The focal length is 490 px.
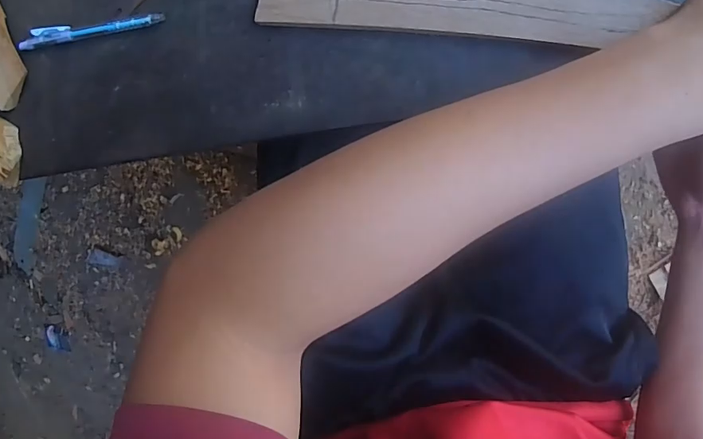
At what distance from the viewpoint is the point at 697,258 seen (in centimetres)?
35.1

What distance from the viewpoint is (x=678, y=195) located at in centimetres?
37.4

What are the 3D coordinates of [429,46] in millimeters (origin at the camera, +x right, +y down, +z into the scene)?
(38, -87, 235)

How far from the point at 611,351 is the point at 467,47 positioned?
29.1 cm

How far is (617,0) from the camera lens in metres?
0.202

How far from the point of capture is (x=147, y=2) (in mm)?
264

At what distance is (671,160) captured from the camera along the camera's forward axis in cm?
37.5

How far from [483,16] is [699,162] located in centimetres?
26.8

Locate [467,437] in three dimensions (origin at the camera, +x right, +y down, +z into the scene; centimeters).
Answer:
(7.5, 15.6, 31.5)

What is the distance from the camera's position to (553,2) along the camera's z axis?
21.0 centimetres

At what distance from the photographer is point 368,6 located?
229 millimetres

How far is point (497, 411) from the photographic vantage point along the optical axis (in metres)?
0.362

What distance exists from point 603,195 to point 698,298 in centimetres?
13.8

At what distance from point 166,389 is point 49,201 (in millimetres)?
1221

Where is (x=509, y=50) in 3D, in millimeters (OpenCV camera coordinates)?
(80, -86, 230)

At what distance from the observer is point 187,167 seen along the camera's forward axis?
1.054 meters
